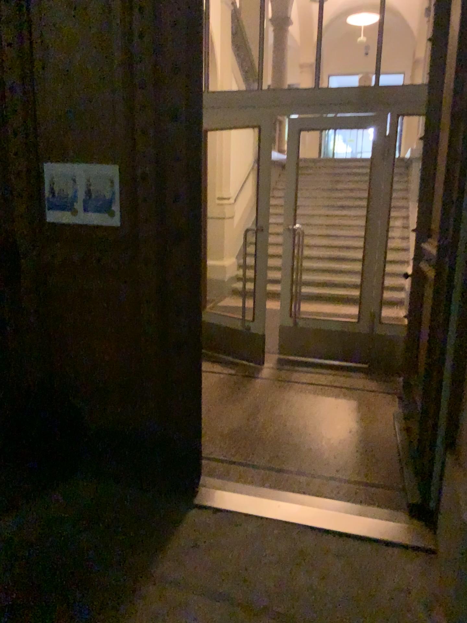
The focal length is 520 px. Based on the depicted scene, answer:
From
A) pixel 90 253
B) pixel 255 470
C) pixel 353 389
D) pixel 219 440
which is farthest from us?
pixel 353 389

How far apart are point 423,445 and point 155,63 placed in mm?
2234

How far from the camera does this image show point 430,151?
3.02m

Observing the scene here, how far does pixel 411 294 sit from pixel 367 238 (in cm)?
158

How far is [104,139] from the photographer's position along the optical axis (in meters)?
2.56

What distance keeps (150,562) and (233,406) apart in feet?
5.66

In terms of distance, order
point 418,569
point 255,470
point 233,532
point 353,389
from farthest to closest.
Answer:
point 353,389 > point 255,470 > point 233,532 > point 418,569

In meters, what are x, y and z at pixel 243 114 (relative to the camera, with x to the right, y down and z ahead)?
(0.09, -1.66, 4.53)

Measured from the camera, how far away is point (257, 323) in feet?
15.9

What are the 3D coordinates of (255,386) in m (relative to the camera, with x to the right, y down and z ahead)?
(0.19, 0.68, 4.30)

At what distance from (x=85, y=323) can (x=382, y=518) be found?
5.97 feet

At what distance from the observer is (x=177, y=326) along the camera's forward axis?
2.65 metres

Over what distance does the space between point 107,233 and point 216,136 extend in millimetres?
2435

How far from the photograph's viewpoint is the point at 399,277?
15.2ft

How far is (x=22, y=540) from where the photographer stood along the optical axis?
2.40 meters

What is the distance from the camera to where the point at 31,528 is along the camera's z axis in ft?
8.14

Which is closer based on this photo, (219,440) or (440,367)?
(440,367)

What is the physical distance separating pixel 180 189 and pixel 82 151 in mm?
566

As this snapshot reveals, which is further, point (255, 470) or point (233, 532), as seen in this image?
point (255, 470)

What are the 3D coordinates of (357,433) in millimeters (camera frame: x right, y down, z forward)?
(846, 869, 3514)

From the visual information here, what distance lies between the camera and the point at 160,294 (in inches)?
103

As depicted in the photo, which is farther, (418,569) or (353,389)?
(353,389)

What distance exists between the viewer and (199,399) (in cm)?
299
